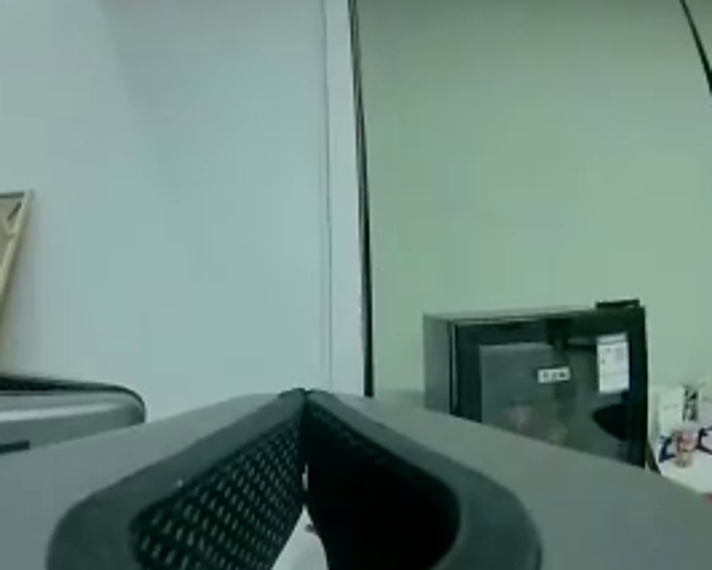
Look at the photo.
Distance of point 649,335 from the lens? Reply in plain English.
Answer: Point 649,335 has a depth from the camera of 1.52 metres.
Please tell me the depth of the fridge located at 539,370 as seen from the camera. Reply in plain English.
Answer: Measured from the camera, the fridge located at 539,370 is 0.75 metres away.
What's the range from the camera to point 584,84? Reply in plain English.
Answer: The z-distance from the camera to point 584,84 is 1.54 metres.
